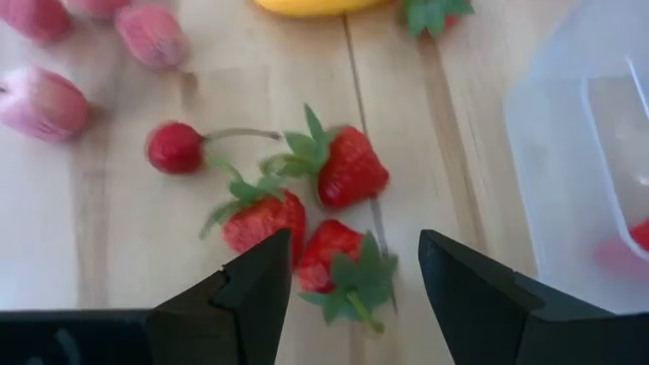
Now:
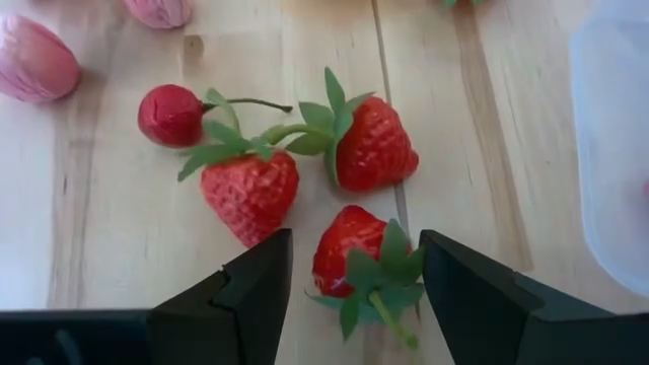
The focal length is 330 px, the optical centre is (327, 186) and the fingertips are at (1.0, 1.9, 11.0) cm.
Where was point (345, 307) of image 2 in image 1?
[328, 301]
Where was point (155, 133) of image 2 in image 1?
[163, 165]
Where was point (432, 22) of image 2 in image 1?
[399, 50]
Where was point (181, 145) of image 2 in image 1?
[184, 173]
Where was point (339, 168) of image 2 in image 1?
[320, 189]
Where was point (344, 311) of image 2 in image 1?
[327, 305]
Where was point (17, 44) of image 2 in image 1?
[39, 94]
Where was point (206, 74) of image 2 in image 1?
[202, 106]
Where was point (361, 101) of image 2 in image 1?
[337, 133]
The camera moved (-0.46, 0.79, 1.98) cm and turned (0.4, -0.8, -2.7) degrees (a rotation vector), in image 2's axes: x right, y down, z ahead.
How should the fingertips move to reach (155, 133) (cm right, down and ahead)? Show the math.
Same point in image 1: (163, 165)
Lens distortion: small
Without the rotation = (163, 165) rotated by (-0.4, 0.8, 2.7) degrees = (170, 160)
Parallax in y = 160 − 133 = 27 px
Pixels from centre = 160 − 186 = -26 px
Depth = (focal length × move down − pixels from centre × move ahead) ÷ parallax = (330 × 0.79 − (-26) × 1.98) ÷ 27 = (260.7 − (-51.48)) ÷ 27 = 312.18 ÷ 27 = 11.6 cm
Right of the camera = (x − centre x) × depth ÷ focal length = (155 − 327) × 11.6 ÷ 330 = -6.0 cm
Down from the camera = (y − centre y) × depth ÷ focal length = (133 − 186) × 11.6 ÷ 330 = -1.9 cm
From the fingertips = (right, down, depth) − fingertips = (-6.0, -1.9, 11.6) − (1.0, 1.9, 11.0) = (-7.0, -3.8, 0.6) cm
Is that point where the fingertips would close? no
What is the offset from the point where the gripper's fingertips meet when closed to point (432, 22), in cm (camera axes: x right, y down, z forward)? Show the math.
Same point in image 1: (399, 50)
Lens distortion: small
Without the rotation = (399, 50) rotated by (-0.4, 0.8, 2.7) degrees = (410, 56)
Parallax in y = 56 − 22 = 34 px
Pixels from centre = 56 − 186 = -130 px
Depth = (focal length × move down − pixels from centre × move ahead) ÷ parallax = (330 × 0.79 − (-130) × 1.98) ÷ 34 = (260.7 − (-257.4)) ÷ 34 = 518.1 ÷ 34 = 15.2 cm
Right of the camera = (x − centre x) × depth ÷ focal length = (432 − 327) × 15.2 ÷ 330 = 4.8 cm
Down from the camera = (y − centre y) × depth ÷ focal length = (22 − 186) × 15.2 ÷ 330 = -7.6 cm
From the fingertips = (right, down, depth) − fingertips = (4.8, -7.6, 15.2) − (1.0, 1.9, 11.0) = (3.8, -9.5, 4.2) cm
Is that point where the fingertips would close? no
